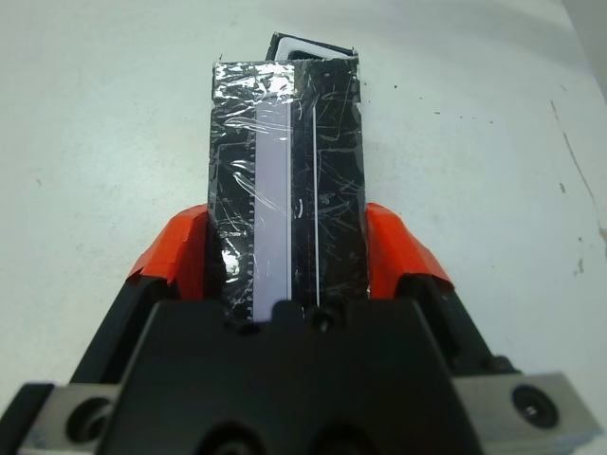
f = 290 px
At what distance from the camera does point (512, 98) appear? Roughly is fine. Use a full sentence.
Point (512, 98) appears at a camera distance of 7 inches.
Now find how far point (143, 63) is from point (551, 285). Roughly is fine. Use a full sentence.
Point (551, 285) and point (143, 63) sit about 10 inches from each other.
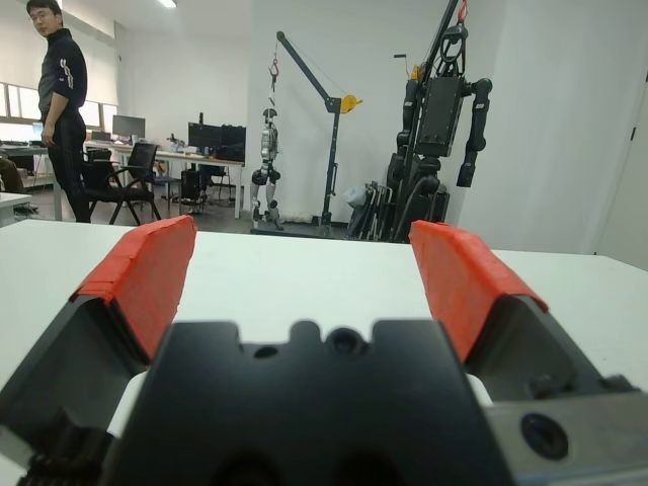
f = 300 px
At what distance from the camera does point (344, 15) appear? Roughly is fine. Use a full sentence.
Point (344, 15) appears at a camera distance of 105 inches.
Now find how far point (199, 62) is from point (355, 118). Roughly is fine. Use a full sentence.
Point (355, 118) and point (199, 62) sit about 97 inches from each other.
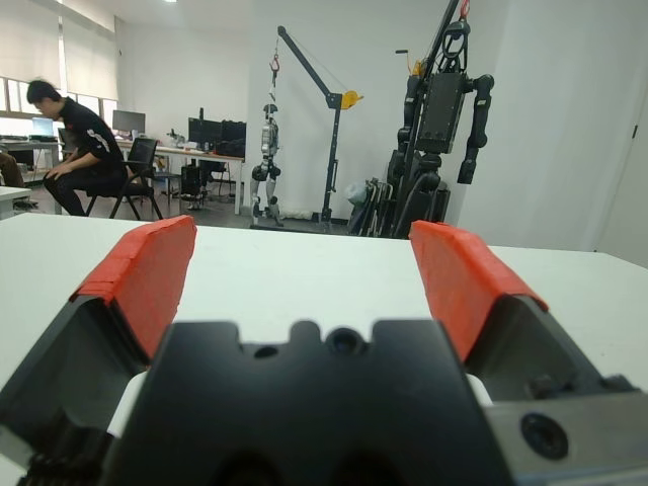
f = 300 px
At what distance from the camera does point (524, 206) appear? Roughly is fine. Use a full sentence.
Point (524, 206) appears at a camera distance of 94 inches.
Now find how far point (188, 43) is from point (524, 206). Roughly is fine. Use a full sentence.
Point (524, 206) and point (188, 43) sit about 168 inches from each other.
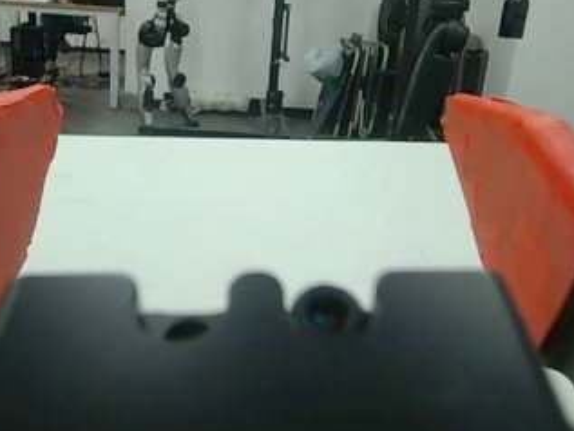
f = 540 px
At what distance from the camera does point (256, 171) appear? Roughly is fine. Use a full sentence.
Point (256, 171) appears at a camera distance of 23 inches.
Now find how far point (256, 171) is from point (238, 107). Roughly is fine. Use a full sentence.
Point (238, 107) and point (256, 171) sit about 104 inches from each other.
